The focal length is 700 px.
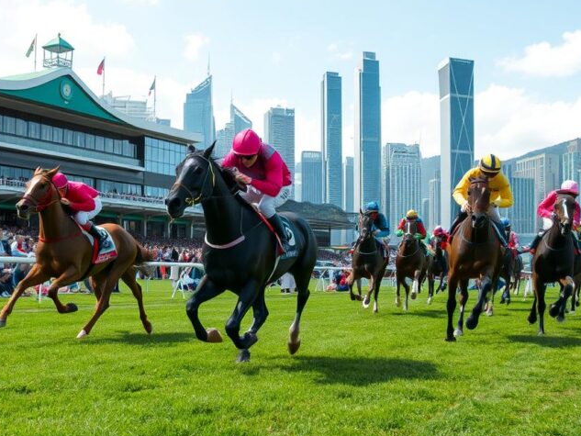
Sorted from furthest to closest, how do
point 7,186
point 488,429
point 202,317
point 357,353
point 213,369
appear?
point 7,186, point 202,317, point 357,353, point 213,369, point 488,429

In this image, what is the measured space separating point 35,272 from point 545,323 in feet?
27.0

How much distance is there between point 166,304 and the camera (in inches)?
629

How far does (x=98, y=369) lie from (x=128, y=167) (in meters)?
61.4

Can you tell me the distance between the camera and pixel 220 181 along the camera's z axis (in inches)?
254

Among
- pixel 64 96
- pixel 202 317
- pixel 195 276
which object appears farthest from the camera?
pixel 64 96

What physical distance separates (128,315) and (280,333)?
3.84 m

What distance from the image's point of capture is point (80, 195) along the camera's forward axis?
30.8ft

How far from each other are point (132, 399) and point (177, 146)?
7026 centimetres

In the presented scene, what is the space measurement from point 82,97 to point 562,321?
54.2m

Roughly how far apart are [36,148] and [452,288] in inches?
2068

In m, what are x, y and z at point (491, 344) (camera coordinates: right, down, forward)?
(2.36, 1.50, 8.64)

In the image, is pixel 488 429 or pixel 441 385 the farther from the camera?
pixel 441 385

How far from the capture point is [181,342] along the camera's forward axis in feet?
26.1

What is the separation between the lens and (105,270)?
9.78m

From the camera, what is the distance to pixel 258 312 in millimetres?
7237

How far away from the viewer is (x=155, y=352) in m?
6.90

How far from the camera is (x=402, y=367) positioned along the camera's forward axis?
21.1 ft

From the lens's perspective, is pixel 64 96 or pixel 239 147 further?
pixel 64 96

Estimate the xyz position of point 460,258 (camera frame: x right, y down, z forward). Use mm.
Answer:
(2243, 535, 9635)

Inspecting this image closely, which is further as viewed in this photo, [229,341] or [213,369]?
[229,341]

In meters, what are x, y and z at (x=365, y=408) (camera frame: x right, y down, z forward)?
(0.47, 1.22, 4.59)

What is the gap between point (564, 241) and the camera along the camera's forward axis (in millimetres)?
10411
